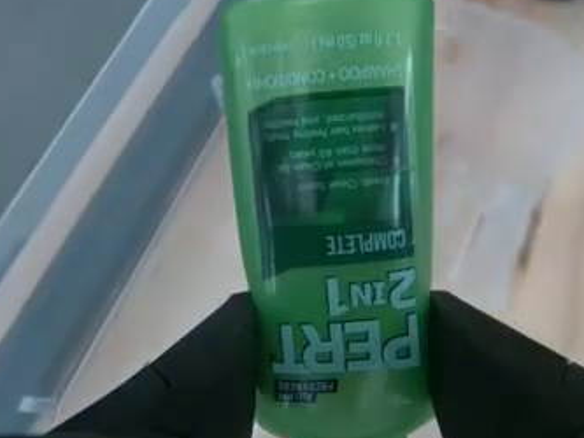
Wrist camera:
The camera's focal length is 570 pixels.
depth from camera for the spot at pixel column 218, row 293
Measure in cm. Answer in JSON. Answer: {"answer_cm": 23.9}
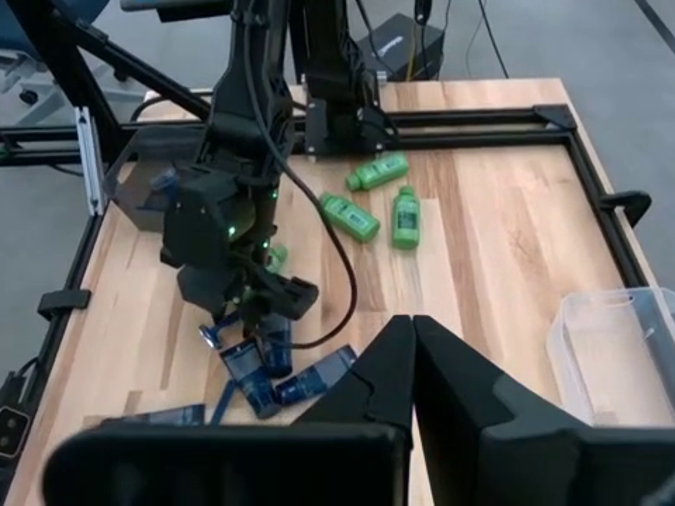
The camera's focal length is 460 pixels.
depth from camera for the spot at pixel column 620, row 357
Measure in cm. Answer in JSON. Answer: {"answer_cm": 52.9}
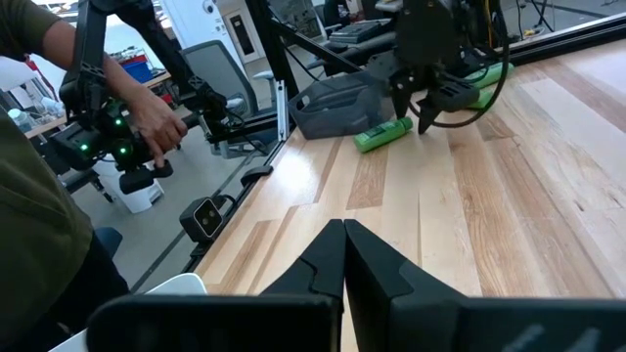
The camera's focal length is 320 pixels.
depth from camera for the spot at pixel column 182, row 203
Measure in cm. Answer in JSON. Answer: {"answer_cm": 272.1}
